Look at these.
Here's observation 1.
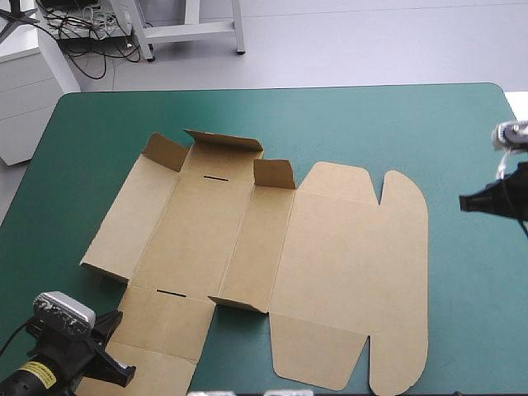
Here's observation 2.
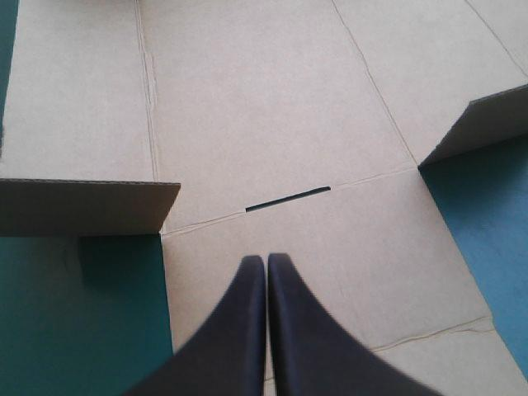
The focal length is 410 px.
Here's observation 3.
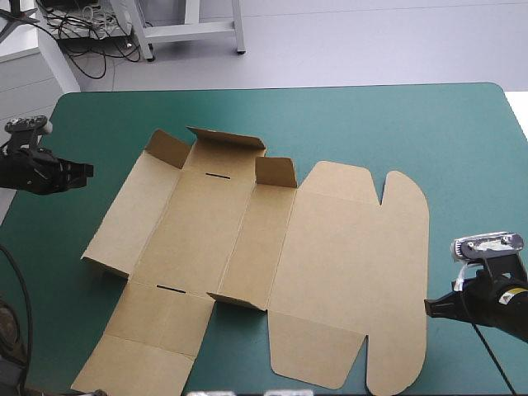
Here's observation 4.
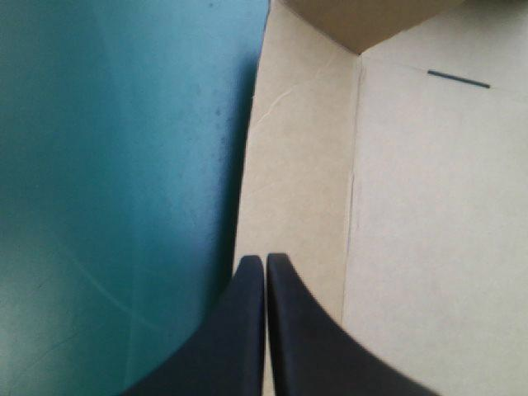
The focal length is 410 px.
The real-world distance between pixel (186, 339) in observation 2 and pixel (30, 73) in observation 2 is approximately 0.256m.
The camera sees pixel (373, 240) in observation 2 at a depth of 0.254m.
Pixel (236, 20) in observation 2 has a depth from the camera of 0.359m.
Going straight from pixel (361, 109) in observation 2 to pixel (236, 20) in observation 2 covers 0.141m.
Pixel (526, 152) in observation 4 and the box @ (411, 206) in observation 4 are 0.128m apart.
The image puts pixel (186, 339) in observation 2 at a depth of 0.233m.
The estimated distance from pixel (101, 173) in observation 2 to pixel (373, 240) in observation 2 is 0.191m.
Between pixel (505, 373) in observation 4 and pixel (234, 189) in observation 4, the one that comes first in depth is pixel (234, 189) in observation 4.
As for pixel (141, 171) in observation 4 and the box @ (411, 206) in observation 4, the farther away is the box @ (411, 206) in observation 4.
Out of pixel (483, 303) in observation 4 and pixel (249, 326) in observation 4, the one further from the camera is pixel (483, 303) in observation 4.
